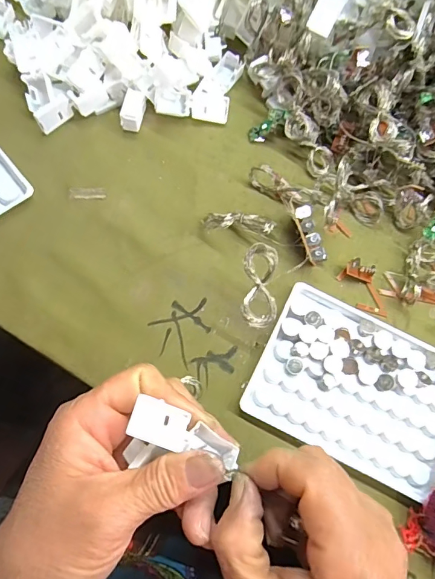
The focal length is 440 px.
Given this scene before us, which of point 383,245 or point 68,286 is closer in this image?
point 68,286

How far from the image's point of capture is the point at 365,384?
0.281 meters

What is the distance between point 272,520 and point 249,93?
0.300 m

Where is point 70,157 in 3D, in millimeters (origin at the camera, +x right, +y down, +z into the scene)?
(-106, -96, 319)

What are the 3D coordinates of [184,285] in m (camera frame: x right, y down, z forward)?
(-0.022, -0.003, 0.296)

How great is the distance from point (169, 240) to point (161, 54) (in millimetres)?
141

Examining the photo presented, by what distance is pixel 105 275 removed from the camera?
292mm

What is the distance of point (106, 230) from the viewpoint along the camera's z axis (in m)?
0.303

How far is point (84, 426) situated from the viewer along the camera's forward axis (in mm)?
201

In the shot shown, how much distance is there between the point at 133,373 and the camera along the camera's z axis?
215 millimetres

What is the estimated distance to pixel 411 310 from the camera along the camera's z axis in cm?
30.4

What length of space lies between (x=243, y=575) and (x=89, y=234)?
0.723 feet

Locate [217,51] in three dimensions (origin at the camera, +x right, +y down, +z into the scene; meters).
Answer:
(0.000, -0.185, 0.341)

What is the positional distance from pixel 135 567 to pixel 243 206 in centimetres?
29.6

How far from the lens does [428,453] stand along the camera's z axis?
0.272 metres

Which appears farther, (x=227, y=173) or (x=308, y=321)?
(x=227, y=173)

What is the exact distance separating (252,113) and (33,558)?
1.030 feet

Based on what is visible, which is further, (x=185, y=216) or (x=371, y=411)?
(x=185, y=216)

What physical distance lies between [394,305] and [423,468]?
0.345 ft

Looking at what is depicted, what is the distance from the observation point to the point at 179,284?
11.64 inches

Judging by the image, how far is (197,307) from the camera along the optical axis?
292 millimetres
